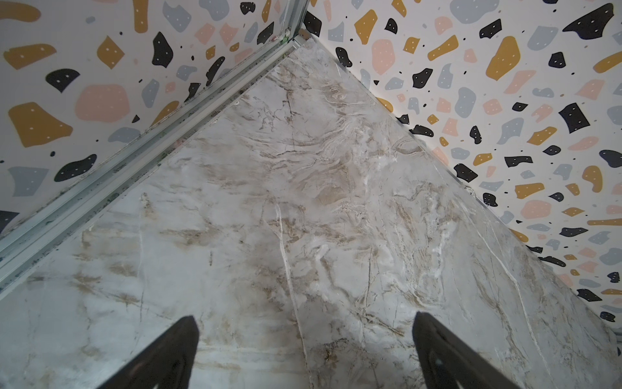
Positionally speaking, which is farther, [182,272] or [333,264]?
[333,264]

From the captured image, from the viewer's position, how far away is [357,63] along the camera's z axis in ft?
1.649

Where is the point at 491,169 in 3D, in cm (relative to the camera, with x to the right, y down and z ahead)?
(43.3, -7.8, 51.7)

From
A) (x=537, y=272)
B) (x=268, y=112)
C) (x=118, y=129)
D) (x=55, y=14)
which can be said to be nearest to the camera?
(x=55, y=14)

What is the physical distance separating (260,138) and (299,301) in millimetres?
244

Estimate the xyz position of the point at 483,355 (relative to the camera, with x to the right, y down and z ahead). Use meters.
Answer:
(0.331, 0.266, 0.412)

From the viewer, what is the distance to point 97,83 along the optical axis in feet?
0.789

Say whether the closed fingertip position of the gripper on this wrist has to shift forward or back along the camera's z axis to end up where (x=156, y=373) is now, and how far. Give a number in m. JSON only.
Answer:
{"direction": "back", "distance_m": 0.024}

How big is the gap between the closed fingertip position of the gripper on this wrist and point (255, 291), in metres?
0.220

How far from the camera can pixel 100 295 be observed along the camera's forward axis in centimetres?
23.6

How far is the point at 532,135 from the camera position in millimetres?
432

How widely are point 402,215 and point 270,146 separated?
0.283m

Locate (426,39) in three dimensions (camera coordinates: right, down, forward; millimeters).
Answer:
(222, -288, 410)

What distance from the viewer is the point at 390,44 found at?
1.462 feet

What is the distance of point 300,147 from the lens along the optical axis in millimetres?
387

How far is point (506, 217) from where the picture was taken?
0.577 metres

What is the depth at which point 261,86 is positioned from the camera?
1.285 feet

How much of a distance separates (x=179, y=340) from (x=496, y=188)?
2.278 ft

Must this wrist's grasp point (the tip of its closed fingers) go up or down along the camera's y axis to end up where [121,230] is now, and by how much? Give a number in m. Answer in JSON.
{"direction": "up", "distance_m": 0.022}

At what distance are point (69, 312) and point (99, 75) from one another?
0.772 feet

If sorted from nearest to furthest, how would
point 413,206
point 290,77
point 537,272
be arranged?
point 290,77, point 413,206, point 537,272

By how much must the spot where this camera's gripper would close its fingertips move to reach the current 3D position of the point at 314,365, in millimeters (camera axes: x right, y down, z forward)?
(10, 152, 202)

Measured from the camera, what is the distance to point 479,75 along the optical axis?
410mm

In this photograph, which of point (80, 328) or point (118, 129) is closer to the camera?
point (80, 328)

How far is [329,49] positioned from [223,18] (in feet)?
0.862

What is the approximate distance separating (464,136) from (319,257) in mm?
433

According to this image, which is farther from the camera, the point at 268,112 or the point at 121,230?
the point at 268,112
